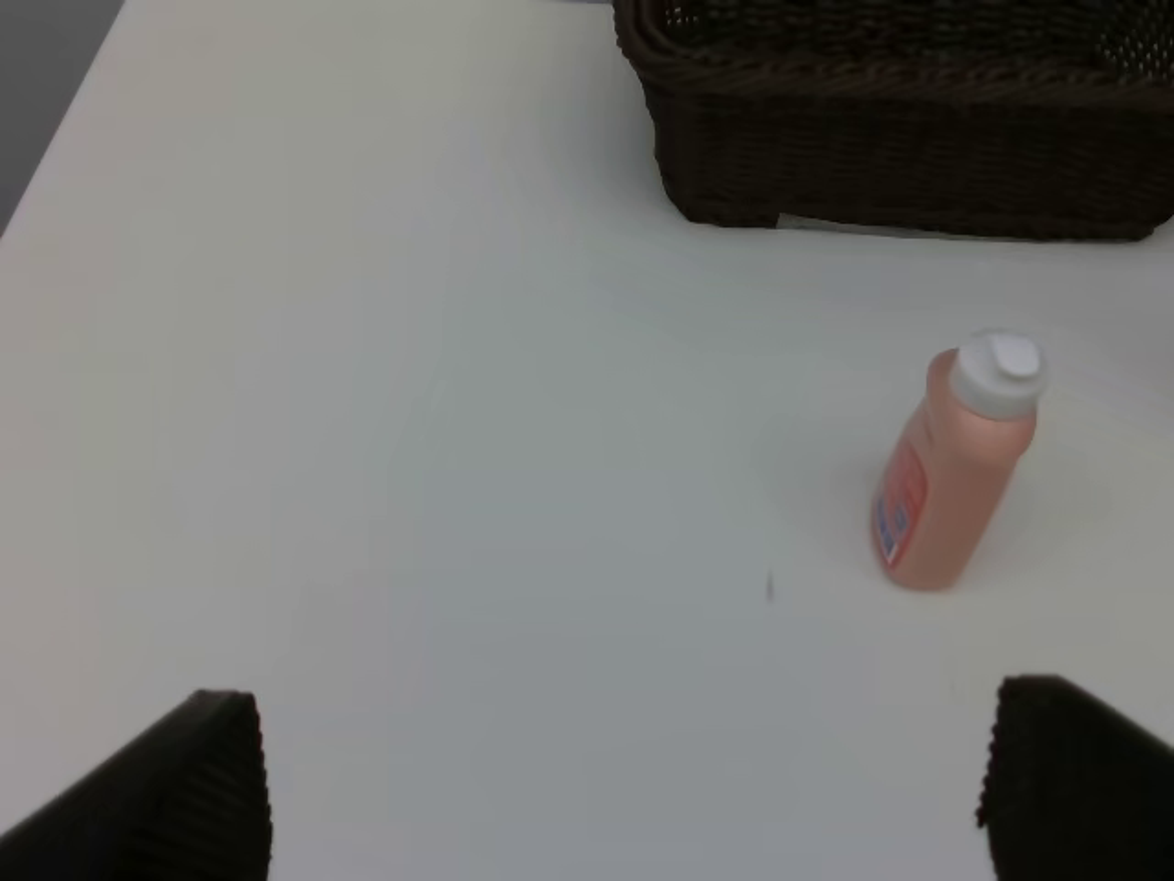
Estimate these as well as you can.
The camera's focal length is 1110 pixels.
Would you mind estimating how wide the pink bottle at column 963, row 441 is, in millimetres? Approximately 37 mm.
